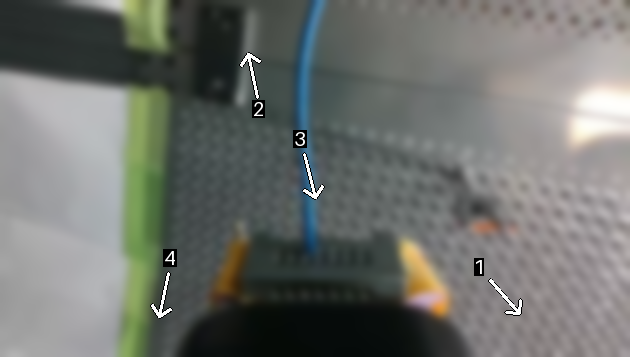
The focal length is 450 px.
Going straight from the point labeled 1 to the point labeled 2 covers 40.2 centimetres.
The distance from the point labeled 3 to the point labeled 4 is 27.1 centimetres.
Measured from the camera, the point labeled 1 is 48.7 centimetres away.
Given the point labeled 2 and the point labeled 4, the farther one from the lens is the point labeled 4.
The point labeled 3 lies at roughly 50.0 centimetres from the camera.
